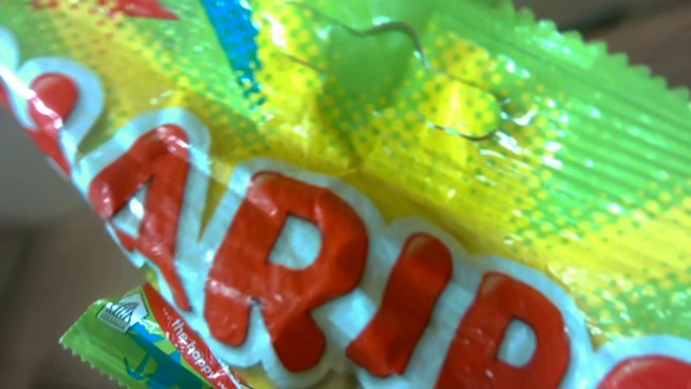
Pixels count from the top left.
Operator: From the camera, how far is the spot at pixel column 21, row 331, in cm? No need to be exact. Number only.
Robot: 54
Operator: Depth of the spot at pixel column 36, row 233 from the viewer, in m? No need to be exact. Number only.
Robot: 0.63
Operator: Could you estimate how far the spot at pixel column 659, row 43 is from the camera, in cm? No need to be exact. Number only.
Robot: 22
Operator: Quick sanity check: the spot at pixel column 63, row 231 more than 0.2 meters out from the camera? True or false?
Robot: true
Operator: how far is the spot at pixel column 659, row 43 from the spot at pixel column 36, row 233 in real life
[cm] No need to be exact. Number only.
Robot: 87
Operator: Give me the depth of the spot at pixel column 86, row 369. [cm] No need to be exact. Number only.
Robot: 42
